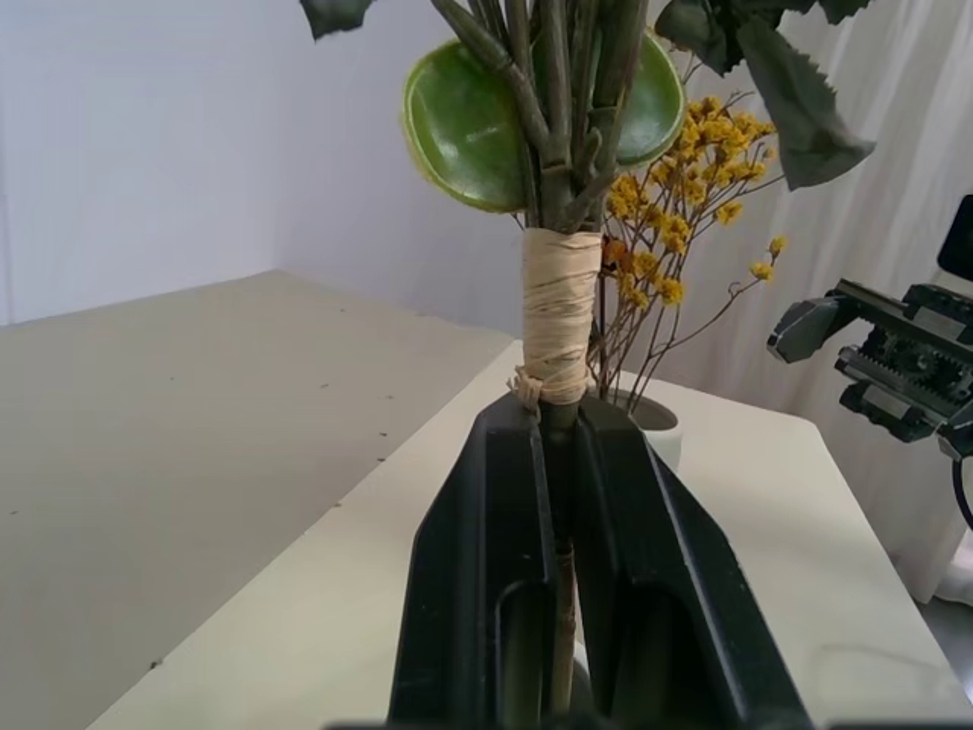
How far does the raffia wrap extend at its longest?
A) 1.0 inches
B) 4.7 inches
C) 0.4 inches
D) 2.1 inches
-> A
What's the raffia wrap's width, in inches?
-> 0.4 inches
